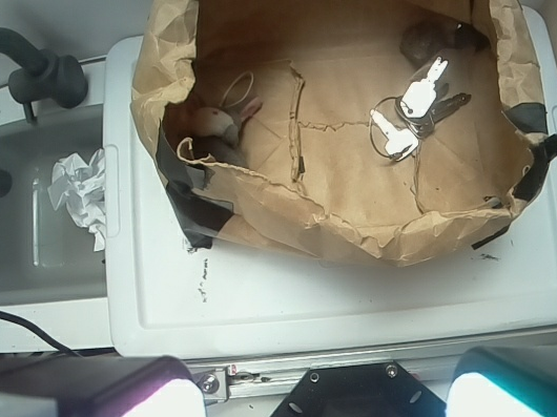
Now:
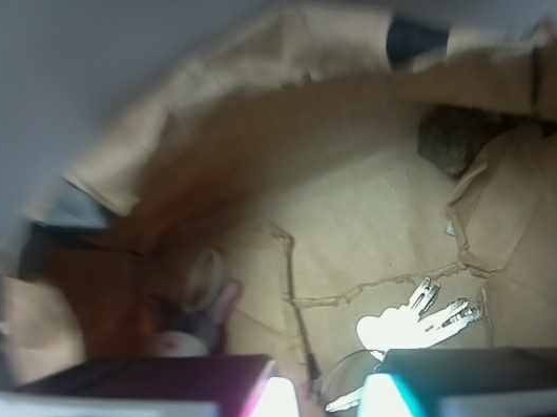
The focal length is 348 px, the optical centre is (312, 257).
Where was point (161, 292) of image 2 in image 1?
[199, 94]
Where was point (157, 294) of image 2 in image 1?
[196, 95]
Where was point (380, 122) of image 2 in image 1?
[381, 20]
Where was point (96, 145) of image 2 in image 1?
out of view
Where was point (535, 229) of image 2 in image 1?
[458, 112]
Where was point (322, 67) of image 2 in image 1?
out of view
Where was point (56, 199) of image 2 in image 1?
out of view
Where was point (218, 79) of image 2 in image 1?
out of view
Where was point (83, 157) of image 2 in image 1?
out of view
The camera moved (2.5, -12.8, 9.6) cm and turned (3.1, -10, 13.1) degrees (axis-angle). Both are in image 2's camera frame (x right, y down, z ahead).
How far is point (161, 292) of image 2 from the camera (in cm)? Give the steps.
Same point in image 1: (199, 94)
Lens distortion: small
Corrected for the turn = (199, 94) rotated by (-3.1, 10, -13.1) degrees = (235, 144)
Shift in y = 144 - 292 = -148 px
Pixels from centre = 144 - 257 = -113 px
Depth = (focal length * move down - pixels from centre * move ahead) / shift = (348 * (-12.8) - (-113) * 9.6) / (-148) = (-4454.4 - (-1084.8)) / (-148) = -3369.6 / (-148) = 22.8 cm
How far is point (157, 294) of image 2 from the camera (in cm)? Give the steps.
Same point in image 1: (196, 95)
Lens distortion: small
Corrected for the turn = (196, 95) rotated by (-3.1, 10, -13.1) degrees = (233, 146)
Shift in y = 146 - 294 = -148 px
Pixels from centre = 146 - 257 = -111 px
Depth = (focal length * move down - pixels from centre * move ahead) / shift = (348 * (-12.8) - (-111) * 9.6) / (-148) = (-4454.4 - (-1065.6)) / (-148) = -3388.8 / (-148) = 22.9 cm
